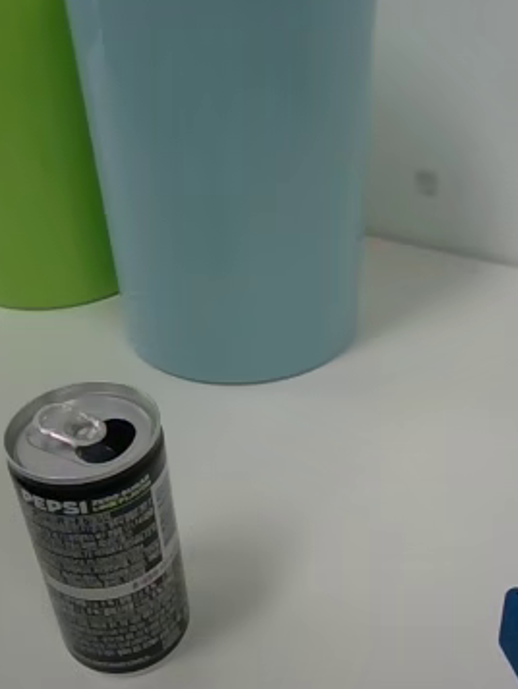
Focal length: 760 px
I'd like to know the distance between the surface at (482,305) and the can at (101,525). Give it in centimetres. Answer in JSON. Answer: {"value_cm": 34.3}
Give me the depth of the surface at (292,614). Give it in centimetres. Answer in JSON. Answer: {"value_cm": 30.1}
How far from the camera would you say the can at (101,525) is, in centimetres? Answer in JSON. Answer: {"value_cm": 23.7}
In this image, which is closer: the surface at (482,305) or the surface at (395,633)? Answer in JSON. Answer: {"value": "surface at (395,633)"}
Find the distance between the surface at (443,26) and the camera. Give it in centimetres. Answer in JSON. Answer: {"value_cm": 50.7}
